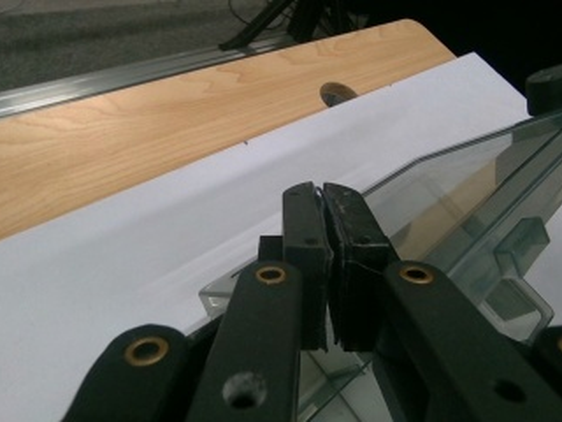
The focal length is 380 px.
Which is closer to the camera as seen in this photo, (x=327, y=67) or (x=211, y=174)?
(x=211, y=174)

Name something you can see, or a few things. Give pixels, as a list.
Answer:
- lid [487, 166]

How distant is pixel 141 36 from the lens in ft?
4.383

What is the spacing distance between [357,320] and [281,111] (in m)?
0.307

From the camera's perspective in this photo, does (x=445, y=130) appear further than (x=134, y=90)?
Yes

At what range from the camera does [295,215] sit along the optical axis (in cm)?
9.5

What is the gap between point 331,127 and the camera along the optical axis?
345mm

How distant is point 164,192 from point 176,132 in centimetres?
7.5

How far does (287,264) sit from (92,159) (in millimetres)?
248

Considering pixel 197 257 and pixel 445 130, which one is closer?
pixel 197 257

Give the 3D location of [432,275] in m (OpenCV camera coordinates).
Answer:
(0.029, 0.012, 0.072)

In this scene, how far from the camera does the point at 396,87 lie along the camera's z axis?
41.1cm

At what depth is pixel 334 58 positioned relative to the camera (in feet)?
1.435

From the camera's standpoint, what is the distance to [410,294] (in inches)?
2.64

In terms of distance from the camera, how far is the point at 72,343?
0.196 m

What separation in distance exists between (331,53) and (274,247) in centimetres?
40.4

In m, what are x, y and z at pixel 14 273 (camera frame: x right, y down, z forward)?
(-0.145, 0.034, 0.204)

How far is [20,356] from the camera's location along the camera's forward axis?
186mm
